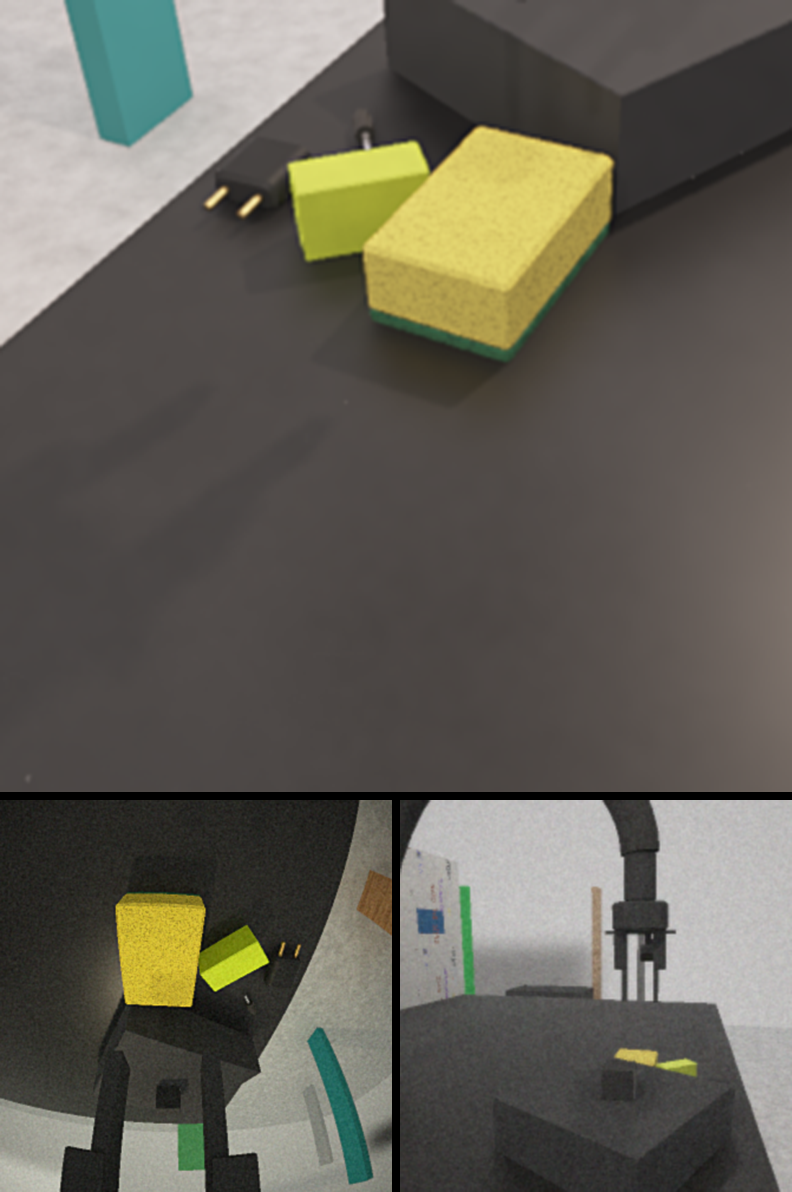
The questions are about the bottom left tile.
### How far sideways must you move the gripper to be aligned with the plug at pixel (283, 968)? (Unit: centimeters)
right by 11.5 cm

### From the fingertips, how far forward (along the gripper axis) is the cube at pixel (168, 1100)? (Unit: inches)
approx. 1.7 in

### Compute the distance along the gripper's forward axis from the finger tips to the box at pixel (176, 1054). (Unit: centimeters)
approx. 6.9 cm

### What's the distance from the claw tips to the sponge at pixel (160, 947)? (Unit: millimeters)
approx. 96 mm

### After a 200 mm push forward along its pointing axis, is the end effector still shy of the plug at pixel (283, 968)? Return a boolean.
false

